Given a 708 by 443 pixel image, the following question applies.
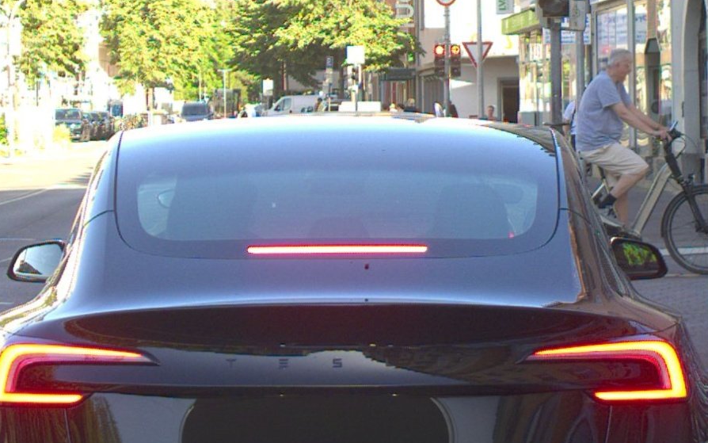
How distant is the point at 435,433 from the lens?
227 inches

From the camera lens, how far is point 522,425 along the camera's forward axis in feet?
19.3

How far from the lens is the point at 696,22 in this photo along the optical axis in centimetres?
4386

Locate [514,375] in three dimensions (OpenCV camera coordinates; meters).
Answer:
(0.34, 0.32, 5.72)

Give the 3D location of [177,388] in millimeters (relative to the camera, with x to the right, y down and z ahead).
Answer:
(-378, 353, 5786)

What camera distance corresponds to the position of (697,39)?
43.8 meters

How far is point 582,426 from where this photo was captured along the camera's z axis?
19.3 feet

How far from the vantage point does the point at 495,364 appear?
577 cm

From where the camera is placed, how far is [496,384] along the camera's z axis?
5.74 m

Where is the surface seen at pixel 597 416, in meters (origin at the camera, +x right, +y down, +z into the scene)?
(0.52, 0.41, 5.78)

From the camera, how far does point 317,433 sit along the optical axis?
5.78m

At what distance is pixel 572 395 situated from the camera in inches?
230
